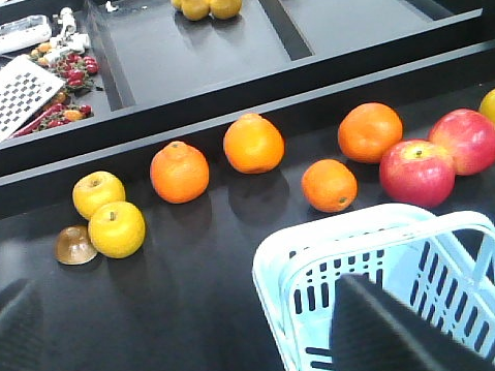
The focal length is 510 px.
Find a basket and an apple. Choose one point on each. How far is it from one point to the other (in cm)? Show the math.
Basket: pixel (405, 266), depth ≈ 56.7 cm
Apple: pixel (470, 136), depth ≈ 68.0 cm
Gap in the image plane ≈ 20.4 cm
Depth gap = 68.0 − 56.7 = 11.3 cm
Straight-line distance = √(gap in the image plane² + depth gap²) = √(20.4² + 11.3²) = 23.3 cm
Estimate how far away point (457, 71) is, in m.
0.856
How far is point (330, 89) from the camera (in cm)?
83.7
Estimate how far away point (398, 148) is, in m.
0.689
